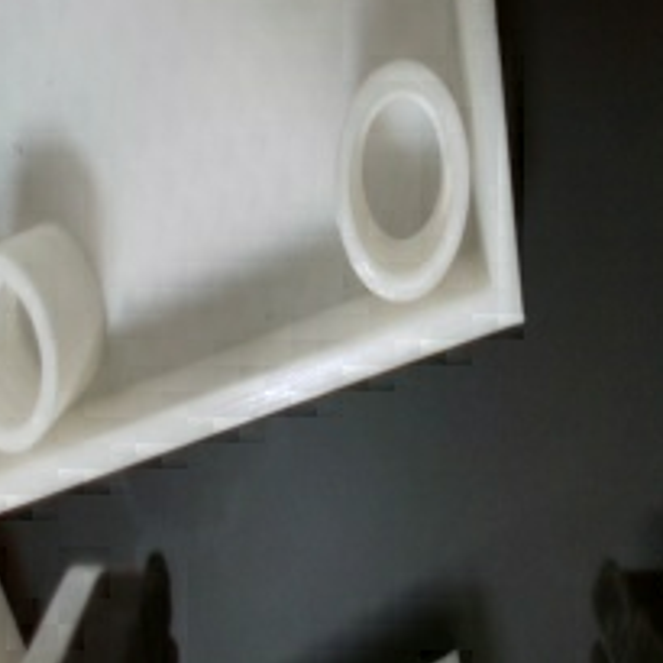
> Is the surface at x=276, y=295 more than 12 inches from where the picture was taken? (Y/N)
N.
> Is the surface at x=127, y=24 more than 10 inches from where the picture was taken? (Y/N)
N.
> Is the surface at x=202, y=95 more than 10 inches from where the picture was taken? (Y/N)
N.
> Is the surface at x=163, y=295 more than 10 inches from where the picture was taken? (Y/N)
N.
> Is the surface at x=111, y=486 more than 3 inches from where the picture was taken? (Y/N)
Y.
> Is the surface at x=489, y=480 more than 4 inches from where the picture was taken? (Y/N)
Y.
